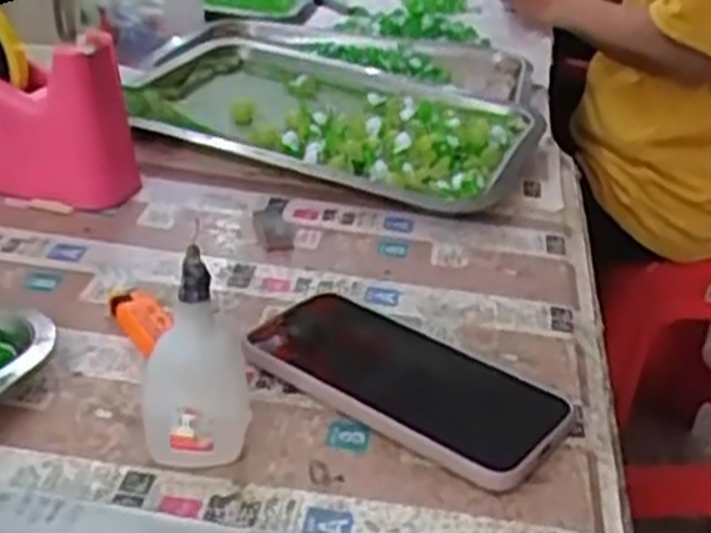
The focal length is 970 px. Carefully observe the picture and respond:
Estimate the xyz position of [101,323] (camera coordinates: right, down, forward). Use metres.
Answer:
(-0.141, 0.032, 0.539)

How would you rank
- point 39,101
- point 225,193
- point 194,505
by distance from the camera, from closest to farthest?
point 194,505
point 39,101
point 225,193

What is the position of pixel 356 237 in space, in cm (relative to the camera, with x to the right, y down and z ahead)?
(0.1, -1.9, 65.4)

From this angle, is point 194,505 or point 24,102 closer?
point 194,505

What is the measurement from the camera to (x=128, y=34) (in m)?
1.06

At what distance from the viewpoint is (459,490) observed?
0.43 m

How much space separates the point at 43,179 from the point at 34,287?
0.13 meters

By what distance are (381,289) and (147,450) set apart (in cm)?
19.8

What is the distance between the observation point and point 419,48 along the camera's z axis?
1015mm

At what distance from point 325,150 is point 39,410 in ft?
1.06

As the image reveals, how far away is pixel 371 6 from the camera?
1193 mm

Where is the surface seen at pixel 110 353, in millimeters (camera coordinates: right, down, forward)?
(-129, 46, 511)

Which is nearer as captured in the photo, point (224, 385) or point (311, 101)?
point (224, 385)

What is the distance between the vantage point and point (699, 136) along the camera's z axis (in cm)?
116.7

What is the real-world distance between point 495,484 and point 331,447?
0.08 metres

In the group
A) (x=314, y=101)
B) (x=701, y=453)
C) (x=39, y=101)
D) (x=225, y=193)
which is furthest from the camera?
(x=701, y=453)

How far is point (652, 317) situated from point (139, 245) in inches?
34.65

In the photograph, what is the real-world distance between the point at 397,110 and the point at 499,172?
4.35 inches

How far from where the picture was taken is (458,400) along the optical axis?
0.48 m

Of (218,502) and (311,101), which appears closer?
(218,502)

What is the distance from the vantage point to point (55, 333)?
1.639ft

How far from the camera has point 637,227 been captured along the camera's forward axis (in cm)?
127.5

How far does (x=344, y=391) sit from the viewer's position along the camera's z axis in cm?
47.9
